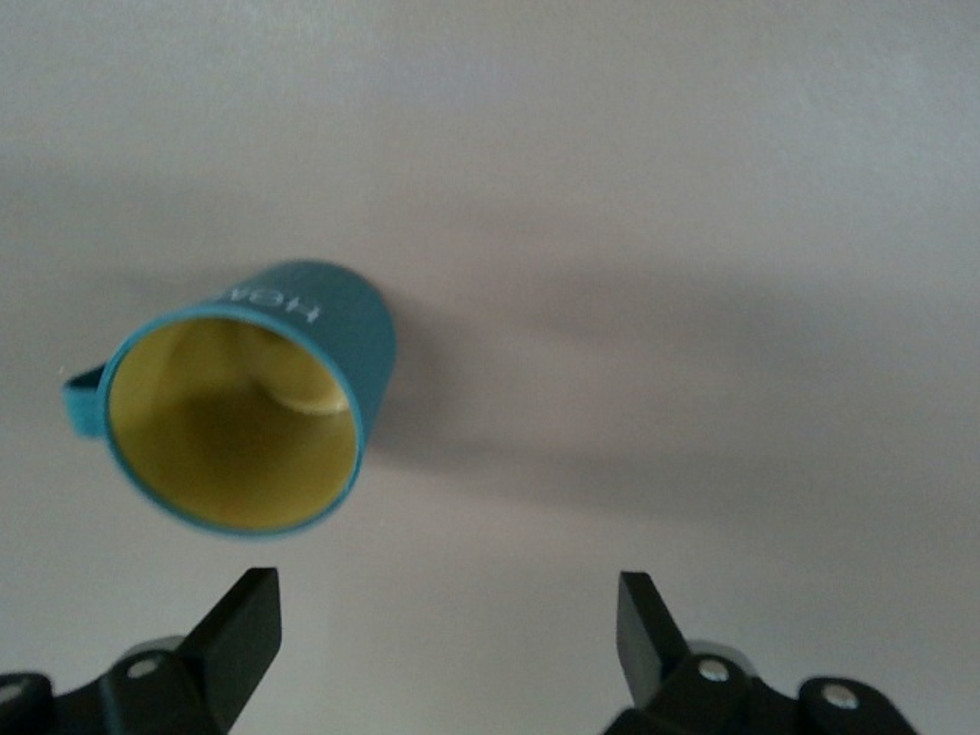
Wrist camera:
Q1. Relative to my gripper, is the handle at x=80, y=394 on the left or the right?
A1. Left.

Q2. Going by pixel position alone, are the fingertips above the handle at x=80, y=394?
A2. No.

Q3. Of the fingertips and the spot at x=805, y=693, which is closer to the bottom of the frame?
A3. The spot at x=805, y=693.

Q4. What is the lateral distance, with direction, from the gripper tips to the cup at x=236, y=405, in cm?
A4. Left 10.2 cm.

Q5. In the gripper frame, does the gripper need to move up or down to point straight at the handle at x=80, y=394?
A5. Up.

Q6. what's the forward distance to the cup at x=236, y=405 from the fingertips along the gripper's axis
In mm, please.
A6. Roughly 103 mm.

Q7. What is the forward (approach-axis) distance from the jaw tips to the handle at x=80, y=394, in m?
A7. Roughly 0.044 m.

